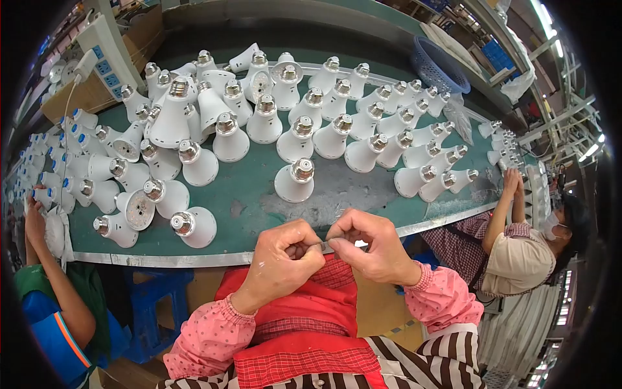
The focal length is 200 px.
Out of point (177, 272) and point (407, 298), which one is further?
point (177, 272)

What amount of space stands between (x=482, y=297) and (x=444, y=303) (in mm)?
601

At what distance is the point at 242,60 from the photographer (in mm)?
328

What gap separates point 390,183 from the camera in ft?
1.270

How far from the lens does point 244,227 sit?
30.3cm

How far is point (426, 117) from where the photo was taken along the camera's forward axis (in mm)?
483

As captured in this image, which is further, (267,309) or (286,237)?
(267,309)

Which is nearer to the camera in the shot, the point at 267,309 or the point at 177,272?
the point at 267,309

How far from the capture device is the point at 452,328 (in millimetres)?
224

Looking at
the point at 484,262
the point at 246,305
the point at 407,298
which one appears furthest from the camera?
the point at 484,262

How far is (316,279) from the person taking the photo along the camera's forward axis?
0.436m

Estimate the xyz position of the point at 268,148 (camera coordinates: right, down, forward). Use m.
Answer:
(-0.068, -0.088, 0.340)

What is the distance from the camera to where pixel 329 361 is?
0.639 ft

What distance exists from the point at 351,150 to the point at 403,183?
134 millimetres

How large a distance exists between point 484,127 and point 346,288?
2.921 feet

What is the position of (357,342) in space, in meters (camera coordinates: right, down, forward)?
(0.082, 0.236, 0.254)

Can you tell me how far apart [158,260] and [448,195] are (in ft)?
2.129

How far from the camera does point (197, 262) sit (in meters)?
0.274

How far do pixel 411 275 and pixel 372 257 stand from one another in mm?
71

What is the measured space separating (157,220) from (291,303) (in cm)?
30.5

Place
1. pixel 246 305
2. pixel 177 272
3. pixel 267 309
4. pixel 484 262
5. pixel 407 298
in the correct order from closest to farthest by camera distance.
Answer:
pixel 246 305
pixel 407 298
pixel 267 309
pixel 484 262
pixel 177 272

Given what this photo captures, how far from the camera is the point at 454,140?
0.511 metres

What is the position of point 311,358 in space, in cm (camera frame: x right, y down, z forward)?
(0.6, 21.7, 20.3)
